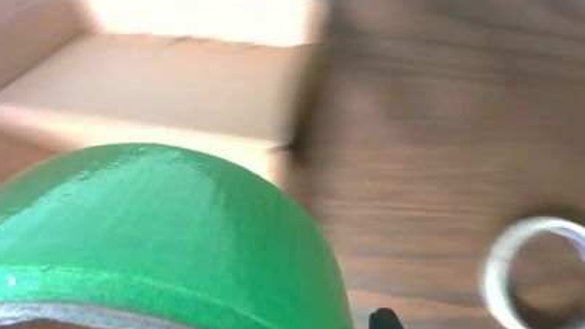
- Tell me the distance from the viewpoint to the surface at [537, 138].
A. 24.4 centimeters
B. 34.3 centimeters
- B. 34.3 centimeters
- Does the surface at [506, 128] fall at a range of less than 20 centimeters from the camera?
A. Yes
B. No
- B. No
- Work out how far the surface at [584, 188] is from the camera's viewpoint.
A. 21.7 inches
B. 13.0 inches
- B. 13.0 inches
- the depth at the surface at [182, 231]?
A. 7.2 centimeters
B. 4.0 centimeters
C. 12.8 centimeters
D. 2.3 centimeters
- A. 7.2 centimeters
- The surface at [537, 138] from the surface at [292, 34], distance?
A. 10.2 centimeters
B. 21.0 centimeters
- B. 21.0 centimeters
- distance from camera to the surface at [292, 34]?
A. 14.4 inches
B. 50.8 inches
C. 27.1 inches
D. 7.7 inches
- A. 14.4 inches
